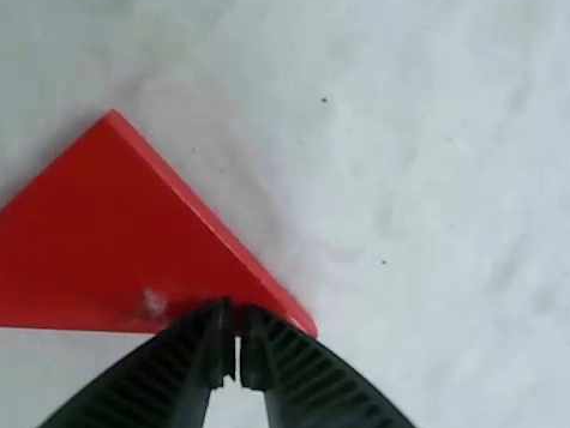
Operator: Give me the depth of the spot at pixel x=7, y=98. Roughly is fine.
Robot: Depth: 111 millimetres.
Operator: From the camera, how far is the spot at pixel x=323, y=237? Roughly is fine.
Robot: The camera is 128 millimetres from the spot at pixel x=323, y=237.
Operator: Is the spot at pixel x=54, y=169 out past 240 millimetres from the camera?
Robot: No
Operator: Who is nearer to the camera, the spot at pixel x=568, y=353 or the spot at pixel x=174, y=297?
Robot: I'd say the spot at pixel x=174, y=297.
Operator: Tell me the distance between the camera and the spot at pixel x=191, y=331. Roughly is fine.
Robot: That's 112 millimetres.
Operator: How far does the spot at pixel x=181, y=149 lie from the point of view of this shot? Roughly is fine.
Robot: Around 119 millimetres.
